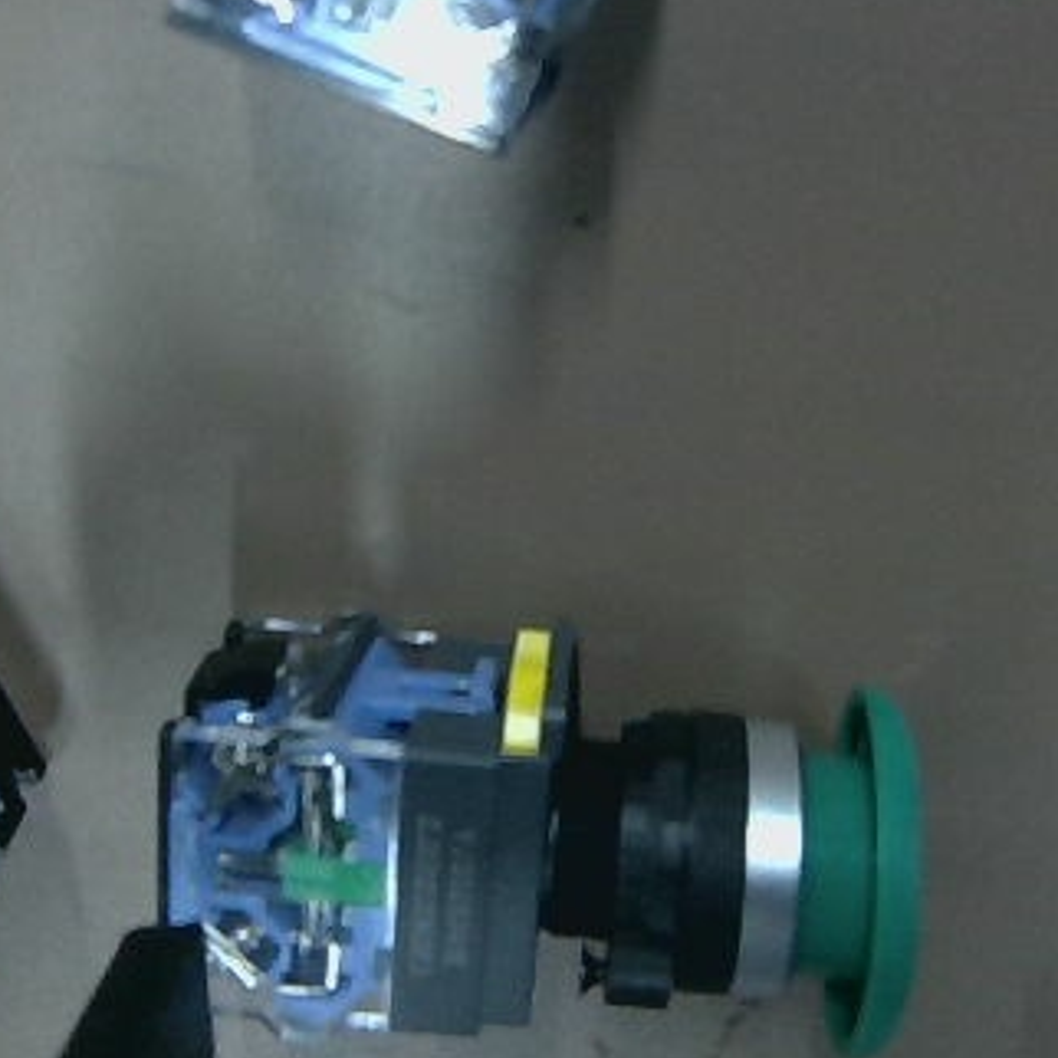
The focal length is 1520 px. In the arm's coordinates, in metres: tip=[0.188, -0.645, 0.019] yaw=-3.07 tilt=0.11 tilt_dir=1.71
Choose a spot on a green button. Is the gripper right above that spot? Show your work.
Green button: pixel (537, 846)
Where the gripper would land: (662, 952)
Error right in the image ≈ -0.013 m
Error up in the image ≈ 0.013 m
Image right, in the arm's axes = (cos(yaw), sin(yaw)) = (cos(-3.07), sin(-3.07)) = (-0.997, -0.072)
Image up, in the arm's axes = (-sin(yaw), cos(yaw)) = (0.072, -0.997)
Move = error right * image right + error up * image up = -0.013 * (-0.997, -0.072) + 0.013 * (0.072, -0.997) = (0.014, -0.012) m
Goal = tip + move = (0.188, -0.645) + (0.014, -0.012) = (0.202, -0.657) m
Distance to move = sqrt(0.014^2 + (-0.012)^2) = 0.018 m
Lined up (within 0.02 m)? 0.018 < 0.02, so yes
